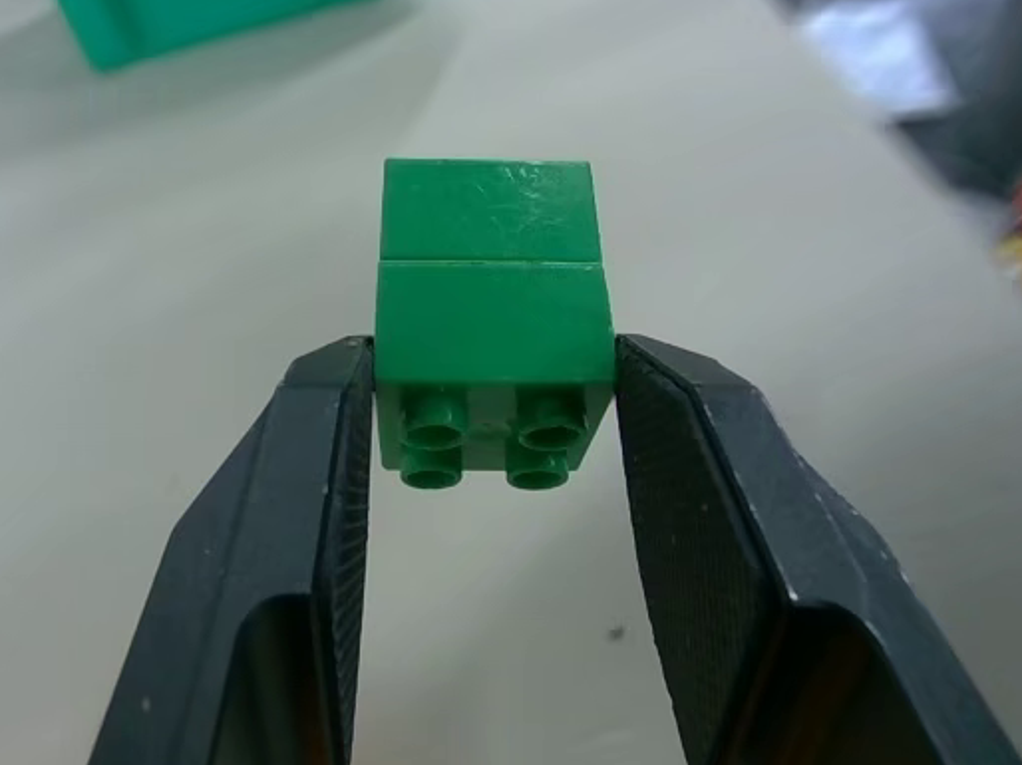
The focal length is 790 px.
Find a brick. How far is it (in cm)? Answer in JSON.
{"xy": [494, 318], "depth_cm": 9.7}
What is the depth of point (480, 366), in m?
0.094
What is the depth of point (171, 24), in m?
0.369
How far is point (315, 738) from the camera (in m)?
0.063
